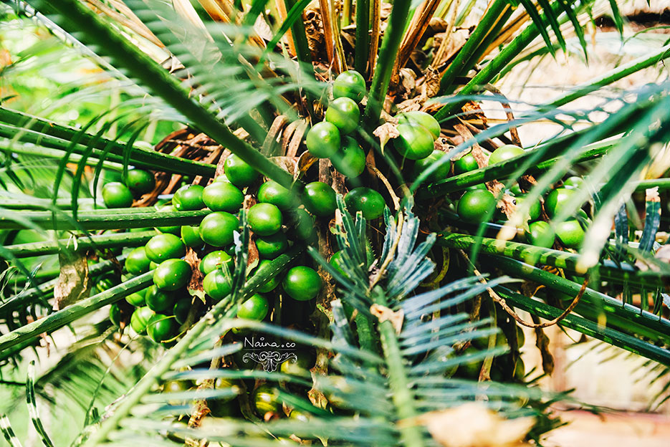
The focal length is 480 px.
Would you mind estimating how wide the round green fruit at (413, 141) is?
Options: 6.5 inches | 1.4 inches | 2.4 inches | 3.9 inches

1.4 inches

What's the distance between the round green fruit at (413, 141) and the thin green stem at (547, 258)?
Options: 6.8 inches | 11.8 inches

6.8 inches

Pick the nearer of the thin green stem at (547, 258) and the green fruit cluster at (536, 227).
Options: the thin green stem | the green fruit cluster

the thin green stem

